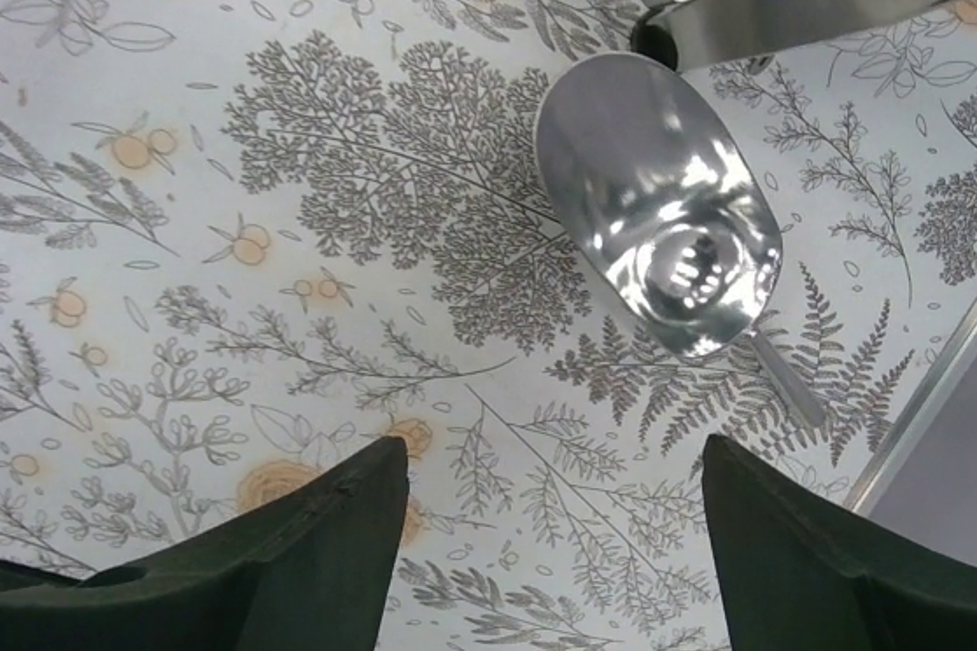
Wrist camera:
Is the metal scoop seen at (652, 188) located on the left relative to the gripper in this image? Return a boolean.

false

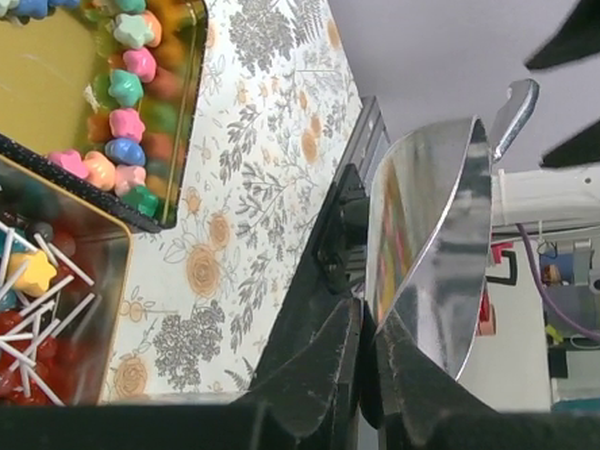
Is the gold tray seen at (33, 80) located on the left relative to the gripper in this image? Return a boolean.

true

